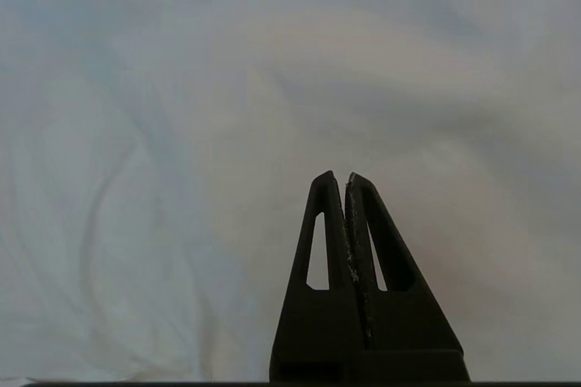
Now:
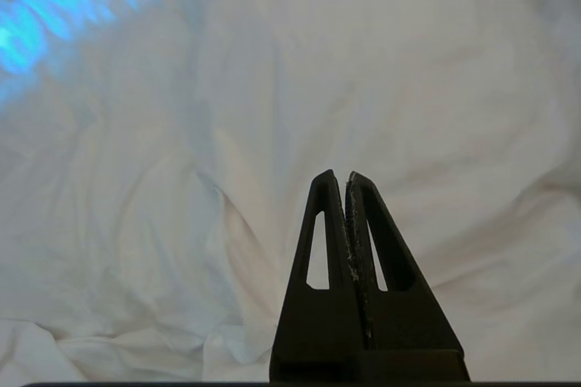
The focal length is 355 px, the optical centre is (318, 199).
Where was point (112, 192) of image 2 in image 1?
[66, 254]
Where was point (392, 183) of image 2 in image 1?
[525, 256]
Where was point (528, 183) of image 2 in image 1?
out of view
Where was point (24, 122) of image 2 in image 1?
out of view
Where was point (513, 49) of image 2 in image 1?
out of view
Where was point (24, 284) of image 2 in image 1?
[2, 368]
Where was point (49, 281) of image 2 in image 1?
[32, 360]
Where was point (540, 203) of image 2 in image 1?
out of view
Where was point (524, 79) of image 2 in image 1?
out of view
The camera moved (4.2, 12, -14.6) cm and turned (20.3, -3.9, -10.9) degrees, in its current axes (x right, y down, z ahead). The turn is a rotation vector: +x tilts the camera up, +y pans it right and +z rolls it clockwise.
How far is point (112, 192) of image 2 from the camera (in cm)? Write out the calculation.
In image 1: (66, 254)
Lens distortion: small
Without the rotation = (66, 254) rotated by (-20.3, 3.9, 10.9) degrees = (60, 337)
Shift in y = 337 - 192 = 145 px
Pixels from centre = 337 - 199 = 138 px
Depth = (focal length * move down - pixels from centre * move ahead) / shift = (355 * 12 - 138 * (-14.6)) / 145 = (4260 - (-2014.8)) / 145 = 6274.8 / 145 = 43.3 cm
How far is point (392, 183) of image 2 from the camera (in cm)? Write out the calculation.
In image 1: (525, 256)
Lens distortion: small
Without the rotation = (525, 256) rotated by (-20.3, 3.9, 10.9) degrees = (565, 457)
Shift in y = 457 - 183 = 274 px
Pixels from centre = 457 - 199 = 258 px
Depth = (focal length * move down - pixels from centre * move ahead) / shift = (355 * 12 - 258 * (-14.6)) / 274 = (4260 - (-3766.8)) / 274 = 8026.8 / 274 = 29.3 cm
